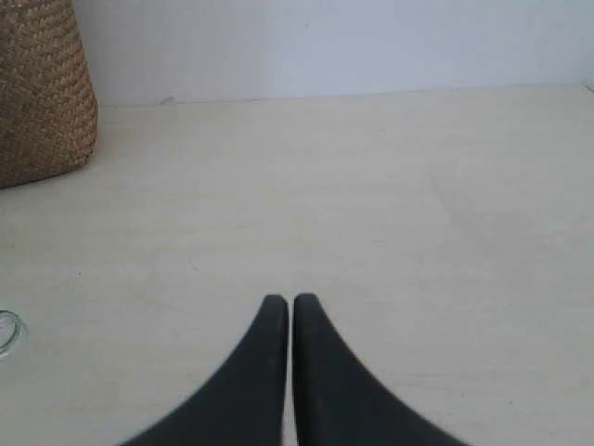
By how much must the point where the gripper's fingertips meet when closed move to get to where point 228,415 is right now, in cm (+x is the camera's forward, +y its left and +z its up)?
(-5.5, 0.9, 0.2)

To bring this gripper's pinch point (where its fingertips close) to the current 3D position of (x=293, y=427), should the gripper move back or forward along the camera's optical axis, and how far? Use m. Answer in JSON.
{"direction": "forward", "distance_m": 0.142}

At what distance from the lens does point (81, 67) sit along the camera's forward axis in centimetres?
53.0

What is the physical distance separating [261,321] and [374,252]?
298 mm

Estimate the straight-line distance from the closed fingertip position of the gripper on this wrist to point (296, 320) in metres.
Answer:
0.020

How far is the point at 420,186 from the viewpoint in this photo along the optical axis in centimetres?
46.2

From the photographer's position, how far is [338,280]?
1.195 feet

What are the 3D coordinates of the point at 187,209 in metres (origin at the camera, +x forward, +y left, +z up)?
(0.457, 0.108, -0.003)

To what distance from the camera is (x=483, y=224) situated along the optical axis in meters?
0.407

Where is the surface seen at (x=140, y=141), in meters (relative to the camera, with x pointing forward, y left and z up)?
(0.586, 0.197, 0.082)

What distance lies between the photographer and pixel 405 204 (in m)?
0.439

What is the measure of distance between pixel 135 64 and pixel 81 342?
16.82 inches

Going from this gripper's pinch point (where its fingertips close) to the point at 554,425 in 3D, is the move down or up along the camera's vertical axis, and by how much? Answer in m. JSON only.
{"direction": "down", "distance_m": 0.092}

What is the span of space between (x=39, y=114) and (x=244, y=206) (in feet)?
0.788

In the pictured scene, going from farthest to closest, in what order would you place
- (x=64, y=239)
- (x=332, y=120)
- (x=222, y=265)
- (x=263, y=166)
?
(x=332, y=120) > (x=263, y=166) > (x=64, y=239) > (x=222, y=265)

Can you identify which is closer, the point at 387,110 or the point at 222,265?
the point at 222,265

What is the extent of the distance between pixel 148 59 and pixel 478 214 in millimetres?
474

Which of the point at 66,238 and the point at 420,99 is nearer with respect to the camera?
the point at 66,238

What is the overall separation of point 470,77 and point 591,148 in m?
0.192

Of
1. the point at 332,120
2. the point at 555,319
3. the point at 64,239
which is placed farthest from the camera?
the point at 332,120

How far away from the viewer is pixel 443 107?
1.990ft

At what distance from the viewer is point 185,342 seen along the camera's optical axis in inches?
12.87

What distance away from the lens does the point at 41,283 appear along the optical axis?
386 millimetres

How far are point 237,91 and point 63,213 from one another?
0.973 feet

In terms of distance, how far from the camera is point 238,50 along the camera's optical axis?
0.619 meters

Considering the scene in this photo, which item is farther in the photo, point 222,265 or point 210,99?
point 210,99

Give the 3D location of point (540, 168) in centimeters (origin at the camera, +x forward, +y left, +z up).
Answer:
(47.3, -25.2, 3.9)
